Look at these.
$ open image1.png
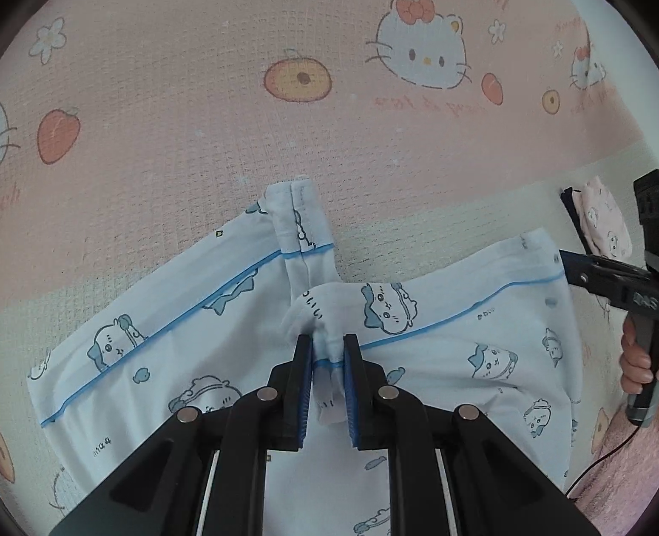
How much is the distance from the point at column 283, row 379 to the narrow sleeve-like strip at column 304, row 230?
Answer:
It comes to 0.087 meters.
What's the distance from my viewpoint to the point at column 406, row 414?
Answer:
Estimated at 0.071 meters.
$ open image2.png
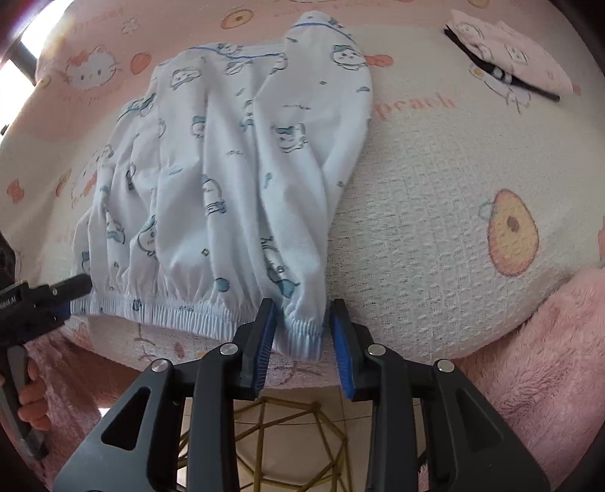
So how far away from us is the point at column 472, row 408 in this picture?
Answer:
The point at column 472, row 408 sits about 0.047 meters away.
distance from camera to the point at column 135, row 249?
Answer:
Maybe 0.124 meters.
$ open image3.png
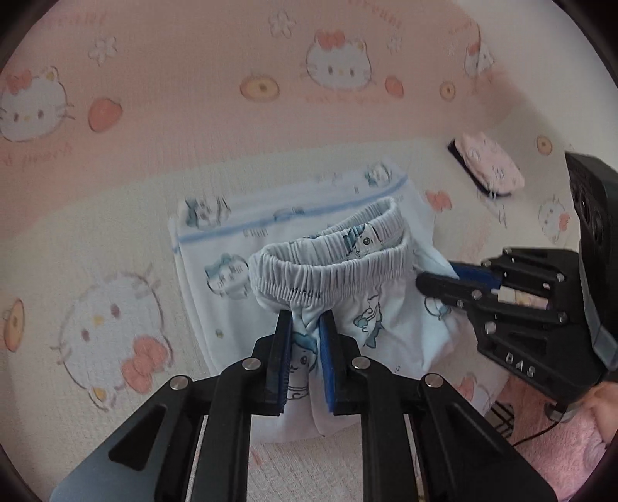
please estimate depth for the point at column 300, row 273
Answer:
Somewhere near 0.118 meters.
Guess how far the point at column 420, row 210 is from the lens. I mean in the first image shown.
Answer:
It's roughly 0.212 meters from the lens.
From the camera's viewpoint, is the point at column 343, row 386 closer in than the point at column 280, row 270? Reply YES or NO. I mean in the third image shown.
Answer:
YES
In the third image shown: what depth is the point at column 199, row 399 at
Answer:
Its depth is about 0.061 meters.
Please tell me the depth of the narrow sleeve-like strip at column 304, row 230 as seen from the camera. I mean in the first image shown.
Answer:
The narrow sleeve-like strip at column 304, row 230 sits about 0.152 meters away.
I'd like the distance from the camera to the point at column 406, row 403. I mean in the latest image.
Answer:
Somewhere near 0.063 meters.
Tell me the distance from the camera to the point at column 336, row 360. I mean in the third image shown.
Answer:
0.082 meters or so.
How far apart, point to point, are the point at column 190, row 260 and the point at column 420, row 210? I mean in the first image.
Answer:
The distance is about 0.182 meters.
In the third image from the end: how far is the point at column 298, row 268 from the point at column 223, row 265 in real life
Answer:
About 0.047 meters apart.
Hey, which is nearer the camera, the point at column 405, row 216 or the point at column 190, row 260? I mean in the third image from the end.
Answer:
The point at column 190, row 260 is closer to the camera.
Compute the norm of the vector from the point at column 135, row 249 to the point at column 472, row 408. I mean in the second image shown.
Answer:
They're about 0.189 meters apart.
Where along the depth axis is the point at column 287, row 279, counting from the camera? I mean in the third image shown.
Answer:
Estimated at 0.118 meters.
